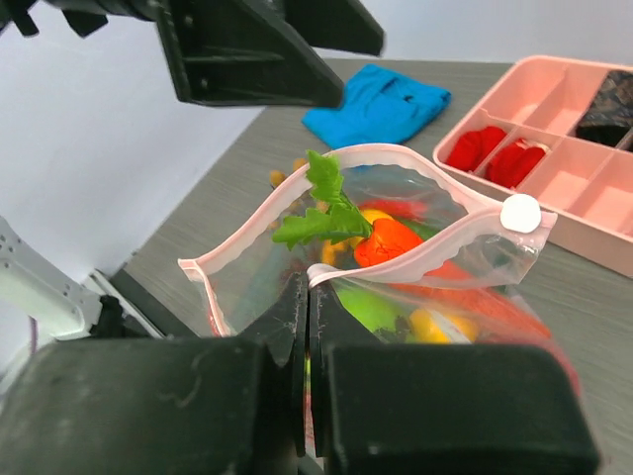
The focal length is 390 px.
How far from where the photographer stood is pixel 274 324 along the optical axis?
0.093m

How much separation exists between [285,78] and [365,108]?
0.606 metres

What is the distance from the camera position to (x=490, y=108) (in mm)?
557

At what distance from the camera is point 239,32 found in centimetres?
18.4

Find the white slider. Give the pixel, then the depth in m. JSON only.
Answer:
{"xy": [521, 212], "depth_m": 0.166}

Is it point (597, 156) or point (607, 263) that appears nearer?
point (607, 263)

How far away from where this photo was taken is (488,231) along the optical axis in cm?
17.5

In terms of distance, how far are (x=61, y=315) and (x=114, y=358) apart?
0.567 m

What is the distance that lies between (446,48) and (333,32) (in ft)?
2.002

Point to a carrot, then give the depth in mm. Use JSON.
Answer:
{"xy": [391, 242], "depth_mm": 234}

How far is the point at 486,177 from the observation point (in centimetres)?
50.8

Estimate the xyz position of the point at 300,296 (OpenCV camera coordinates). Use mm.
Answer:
(-5, 18, 116)

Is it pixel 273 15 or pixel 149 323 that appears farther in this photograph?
pixel 149 323

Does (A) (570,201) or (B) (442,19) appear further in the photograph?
(B) (442,19)

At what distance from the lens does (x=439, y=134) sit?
2.178 feet

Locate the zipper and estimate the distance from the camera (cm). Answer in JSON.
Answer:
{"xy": [425, 255], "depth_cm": 17.4}

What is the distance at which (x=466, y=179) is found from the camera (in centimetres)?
49.5

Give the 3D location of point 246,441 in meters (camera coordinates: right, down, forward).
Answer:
(-0.006, 0.018, 0.033)

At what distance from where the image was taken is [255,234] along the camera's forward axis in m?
0.222

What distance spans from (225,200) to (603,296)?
658mm
